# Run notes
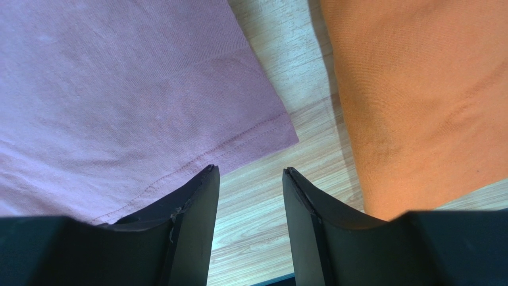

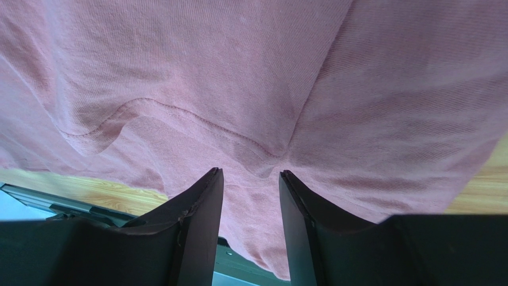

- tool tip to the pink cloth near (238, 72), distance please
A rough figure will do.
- 57 mm
